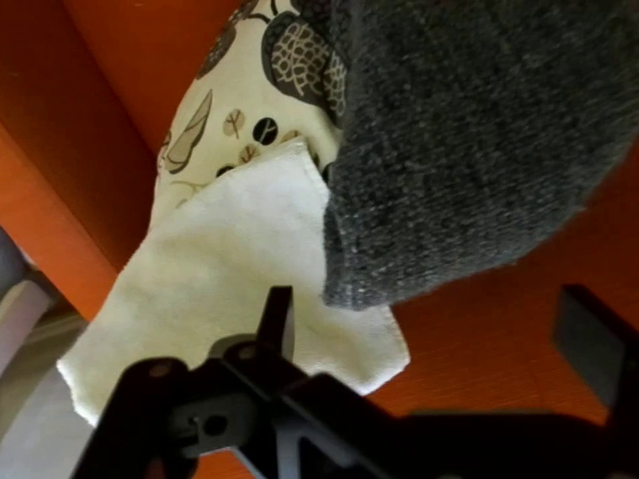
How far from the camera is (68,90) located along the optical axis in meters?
0.573

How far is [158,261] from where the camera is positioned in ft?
1.135

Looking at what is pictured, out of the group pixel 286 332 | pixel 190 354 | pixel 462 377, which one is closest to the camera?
pixel 286 332

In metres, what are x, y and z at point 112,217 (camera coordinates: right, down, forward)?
(-0.240, -0.025, 0.576)

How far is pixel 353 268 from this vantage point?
0.203 meters

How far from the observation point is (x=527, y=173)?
0.202 metres

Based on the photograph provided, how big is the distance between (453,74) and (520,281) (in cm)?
25.5

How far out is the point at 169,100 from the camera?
647mm

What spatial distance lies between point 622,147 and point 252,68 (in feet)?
0.881

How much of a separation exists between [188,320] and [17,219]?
1.026 feet

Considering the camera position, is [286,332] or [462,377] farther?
[462,377]

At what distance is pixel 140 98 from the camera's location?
0.652m

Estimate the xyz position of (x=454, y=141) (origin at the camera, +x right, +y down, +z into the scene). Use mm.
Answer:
(56, -41, 200)

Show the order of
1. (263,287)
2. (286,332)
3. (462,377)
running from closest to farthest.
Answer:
(286,332), (263,287), (462,377)

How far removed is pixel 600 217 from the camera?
1.372 feet

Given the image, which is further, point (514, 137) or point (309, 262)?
point (309, 262)

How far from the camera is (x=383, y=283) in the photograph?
0.211m

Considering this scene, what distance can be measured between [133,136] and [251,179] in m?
0.389

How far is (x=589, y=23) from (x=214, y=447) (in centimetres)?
21.7

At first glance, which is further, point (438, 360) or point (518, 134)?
point (438, 360)

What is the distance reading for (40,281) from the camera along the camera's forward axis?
0.797m

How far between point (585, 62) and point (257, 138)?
228 millimetres

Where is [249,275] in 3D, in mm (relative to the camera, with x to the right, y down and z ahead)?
(-50, 26, 353)
